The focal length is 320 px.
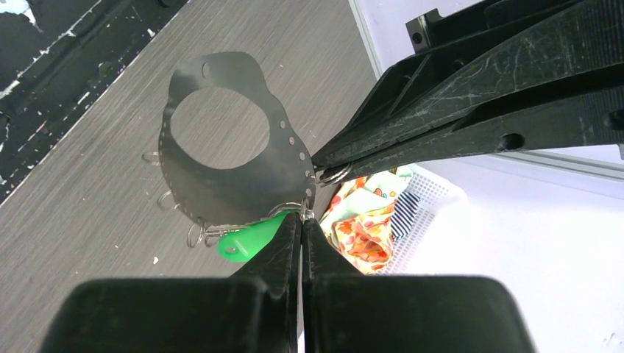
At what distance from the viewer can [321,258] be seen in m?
0.089

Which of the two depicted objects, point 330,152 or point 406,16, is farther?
point 406,16

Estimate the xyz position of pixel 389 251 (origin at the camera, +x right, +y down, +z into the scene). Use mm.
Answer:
(185, 160, 721)

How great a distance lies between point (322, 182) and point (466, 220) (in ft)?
2.631

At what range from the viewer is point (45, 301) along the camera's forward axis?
1.200ft

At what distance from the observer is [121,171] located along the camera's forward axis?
15.39 inches

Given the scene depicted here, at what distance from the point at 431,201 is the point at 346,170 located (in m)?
0.769

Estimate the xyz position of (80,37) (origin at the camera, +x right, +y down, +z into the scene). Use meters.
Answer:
(-0.235, -0.148, 0.325)

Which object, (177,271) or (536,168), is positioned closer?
(177,271)

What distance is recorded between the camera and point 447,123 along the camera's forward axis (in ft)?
0.436

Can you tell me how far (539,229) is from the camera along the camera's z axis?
74.8 centimetres

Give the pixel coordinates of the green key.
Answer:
(246, 241)

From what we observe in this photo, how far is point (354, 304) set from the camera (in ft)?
0.106

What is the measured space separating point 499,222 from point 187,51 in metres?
0.793

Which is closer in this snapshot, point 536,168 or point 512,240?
point 512,240

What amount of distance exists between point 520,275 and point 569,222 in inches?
6.69

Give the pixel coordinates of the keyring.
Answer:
(221,183)

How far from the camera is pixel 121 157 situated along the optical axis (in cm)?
38.7

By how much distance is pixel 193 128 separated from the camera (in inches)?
17.71
